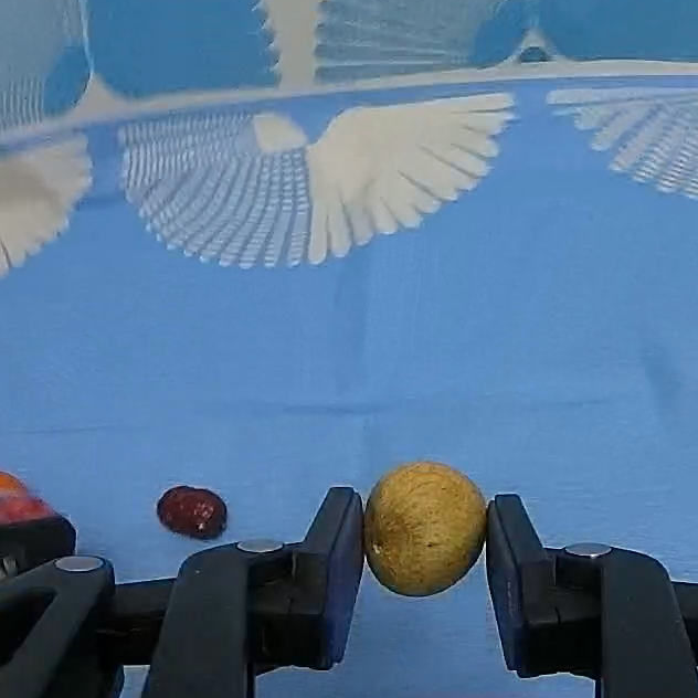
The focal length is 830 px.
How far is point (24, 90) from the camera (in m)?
0.529
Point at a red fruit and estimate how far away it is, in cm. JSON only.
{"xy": [197, 513], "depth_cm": 33.9}
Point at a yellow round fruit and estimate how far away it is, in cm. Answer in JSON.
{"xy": [423, 513], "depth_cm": 13.6}
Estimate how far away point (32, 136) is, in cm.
54.6
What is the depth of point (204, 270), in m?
0.475
